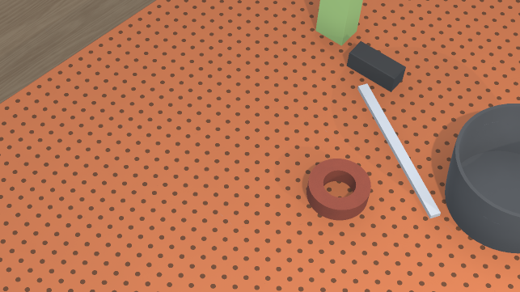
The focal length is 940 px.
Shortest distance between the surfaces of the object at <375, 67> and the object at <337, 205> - 4.6 inches
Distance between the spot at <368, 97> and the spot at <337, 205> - 6.0 inches
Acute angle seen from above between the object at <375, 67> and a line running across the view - 38°
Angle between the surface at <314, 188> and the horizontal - 1°
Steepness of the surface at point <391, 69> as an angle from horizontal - 0°
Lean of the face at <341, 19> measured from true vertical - 0°
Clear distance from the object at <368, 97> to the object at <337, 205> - 1.7 inches
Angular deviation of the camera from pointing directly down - 36°
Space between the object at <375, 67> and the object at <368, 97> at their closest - 0.4 inches
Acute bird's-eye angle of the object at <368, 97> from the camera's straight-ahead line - 25°
